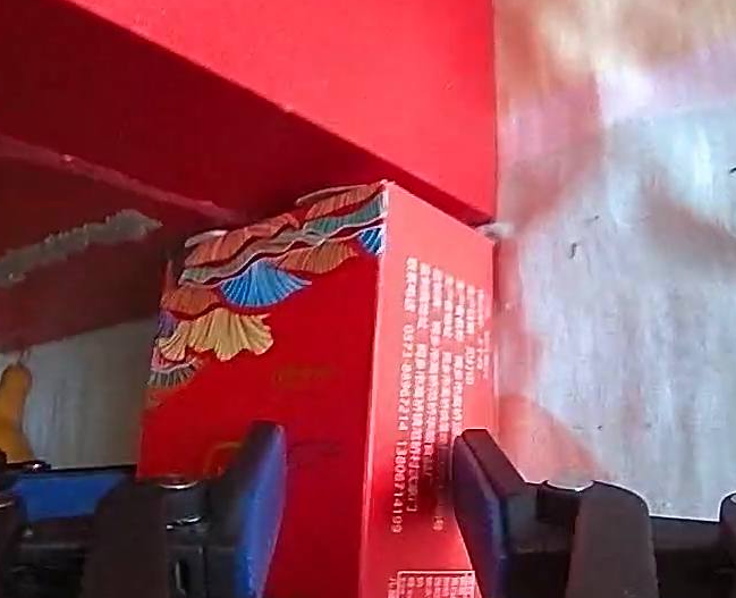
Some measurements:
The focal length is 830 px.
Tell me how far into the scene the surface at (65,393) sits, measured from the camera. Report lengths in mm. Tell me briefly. Roughly 331 mm.
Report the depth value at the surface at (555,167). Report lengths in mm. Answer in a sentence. The depth is 189 mm.
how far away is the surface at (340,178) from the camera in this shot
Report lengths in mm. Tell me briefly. Somewhere near 176 mm.
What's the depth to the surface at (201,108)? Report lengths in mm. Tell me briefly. 151 mm, roughly.
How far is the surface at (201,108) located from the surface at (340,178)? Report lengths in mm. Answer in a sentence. They're about 37 mm apart.
